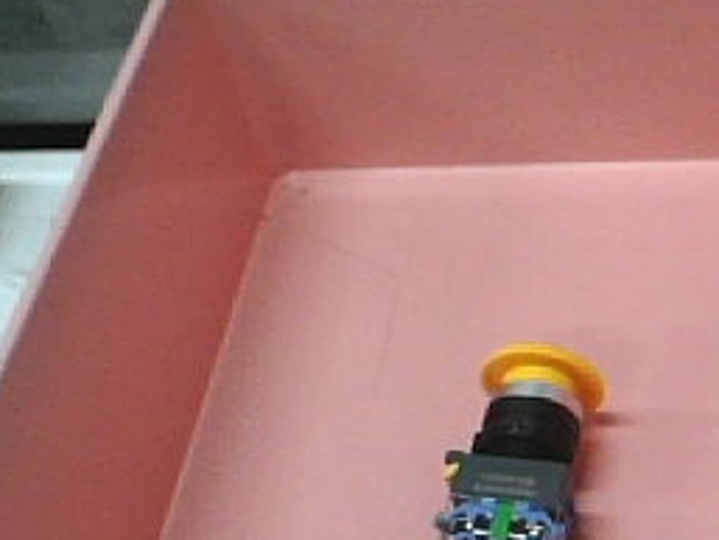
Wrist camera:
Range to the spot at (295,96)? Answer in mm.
Approx. 508 millimetres
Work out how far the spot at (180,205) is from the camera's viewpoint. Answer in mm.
Approx. 458 millimetres
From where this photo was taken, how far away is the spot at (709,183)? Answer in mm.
Approx. 490 millimetres
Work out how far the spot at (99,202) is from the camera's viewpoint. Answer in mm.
Approx. 409 millimetres
